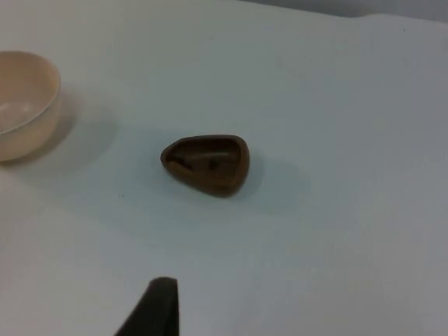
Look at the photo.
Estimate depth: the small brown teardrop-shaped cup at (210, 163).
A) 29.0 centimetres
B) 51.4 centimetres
B
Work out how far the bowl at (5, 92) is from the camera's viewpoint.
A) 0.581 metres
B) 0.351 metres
A
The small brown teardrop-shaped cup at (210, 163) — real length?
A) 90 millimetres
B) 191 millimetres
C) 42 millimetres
A
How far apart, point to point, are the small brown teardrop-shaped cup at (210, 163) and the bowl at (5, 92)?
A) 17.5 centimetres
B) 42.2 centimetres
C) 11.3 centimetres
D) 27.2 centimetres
D
